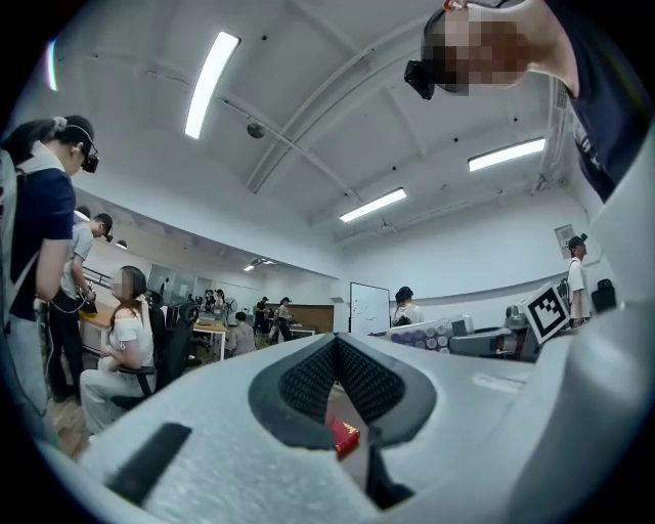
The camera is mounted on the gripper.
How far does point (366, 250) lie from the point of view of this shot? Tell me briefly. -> Roughly 3.90 meters from the viewpoint.
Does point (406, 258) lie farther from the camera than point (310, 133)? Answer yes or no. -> Yes.
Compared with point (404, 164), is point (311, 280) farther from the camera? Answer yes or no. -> Yes.
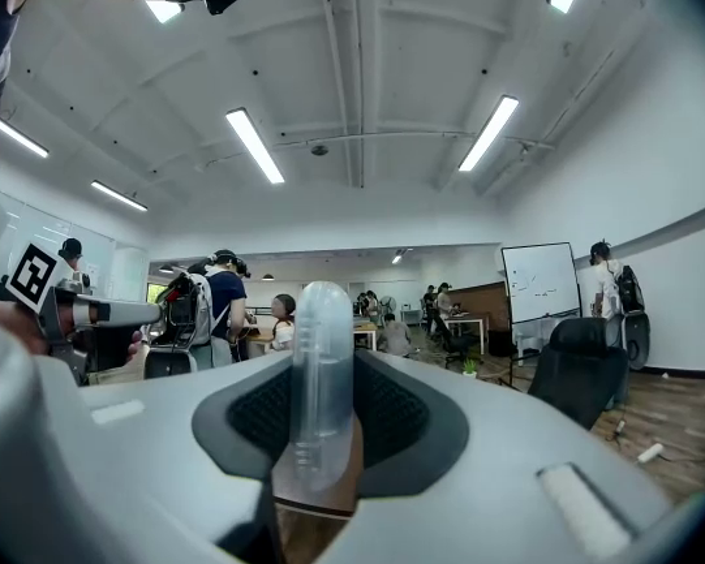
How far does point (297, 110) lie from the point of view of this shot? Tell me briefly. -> Roughly 1.88 meters from the viewpoint.
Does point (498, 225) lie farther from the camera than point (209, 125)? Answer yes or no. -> Yes.
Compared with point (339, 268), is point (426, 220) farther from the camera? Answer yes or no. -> No.
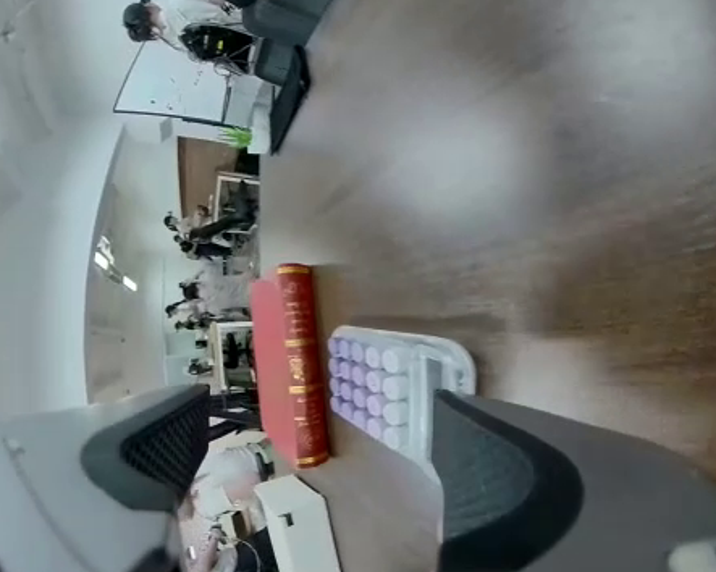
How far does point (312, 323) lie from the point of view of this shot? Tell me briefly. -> Roughly 0.31 meters from the viewpoint.
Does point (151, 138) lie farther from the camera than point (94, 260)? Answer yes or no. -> Yes.
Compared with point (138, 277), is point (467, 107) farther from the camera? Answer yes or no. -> No.
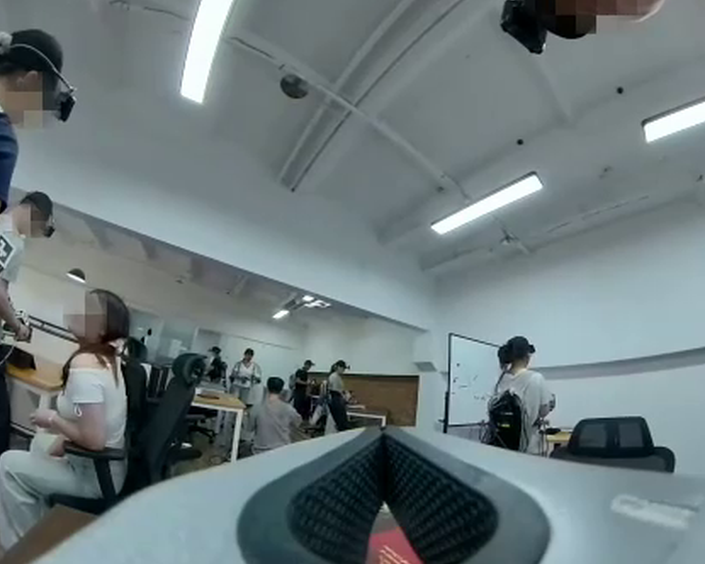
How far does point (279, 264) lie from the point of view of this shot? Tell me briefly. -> Roughly 2.92 meters from the viewpoint.
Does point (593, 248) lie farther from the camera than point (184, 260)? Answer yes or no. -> No.
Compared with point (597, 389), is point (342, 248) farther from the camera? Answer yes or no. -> Yes.
